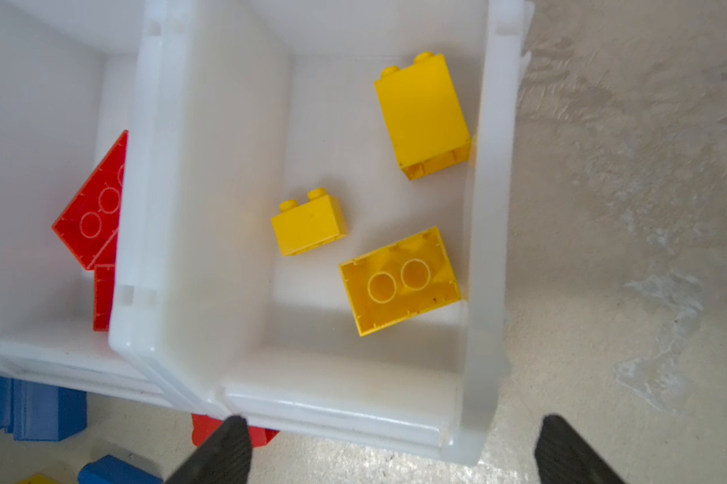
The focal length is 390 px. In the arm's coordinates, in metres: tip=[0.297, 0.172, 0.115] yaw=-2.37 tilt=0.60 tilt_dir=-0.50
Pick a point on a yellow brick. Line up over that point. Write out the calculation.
Yellow brick: at (425, 122)
Spot straight below the gripper: (430, 353)
Gap right in the picture ≈ 0.002 m
Gap up in the picture ≈ 0.097 m
Picture right, in the arm's axes = (cos(yaw), sin(yaw)) = (cos(-2.37), sin(-2.37)) = (-0.717, -0.697)
Picture up, in the arm's axes = (-sin(yaw), cos(yaw)) = (0.697, -0.717)
Move = gap right * picture right + gap up * picture up = 0.002 * (-0.717, -0.697) + 0.097 * (0.697, -0.717) = (0.066, -0.071) m
Goal = tip + move = (0.297, 0.172) + (0.066, -0.071) = (0.363, 0.101) m
Distance to move = sqrt(0.066^2 + (-0.071)^2) = 0.097 m
Lined up before the move (within 0.02 m)? 0.097 >= 0.02, so no
